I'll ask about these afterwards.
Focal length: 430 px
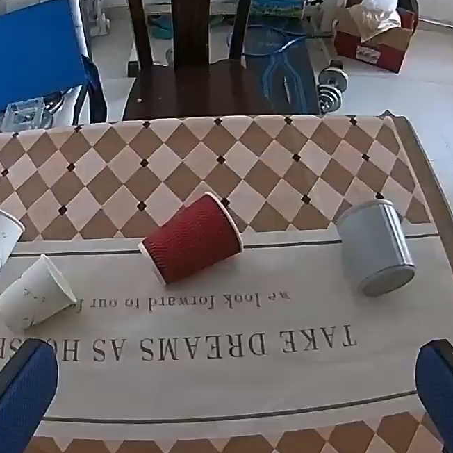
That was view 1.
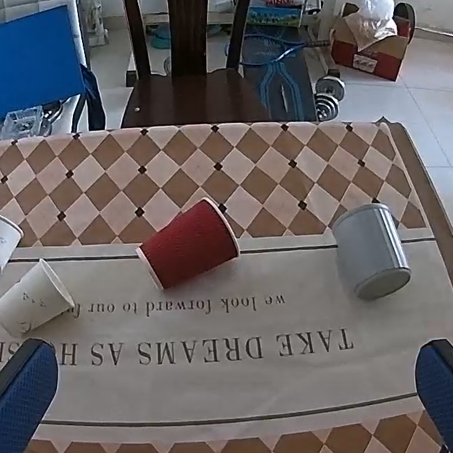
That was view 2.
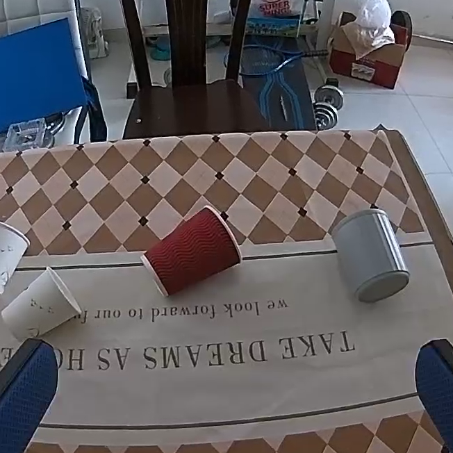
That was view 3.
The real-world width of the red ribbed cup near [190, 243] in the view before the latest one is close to 7.7 centimetres.
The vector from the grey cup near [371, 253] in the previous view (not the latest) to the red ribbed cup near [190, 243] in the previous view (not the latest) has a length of 21.9 centimetres.
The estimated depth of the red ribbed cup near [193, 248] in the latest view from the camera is 51.8 centimetres.
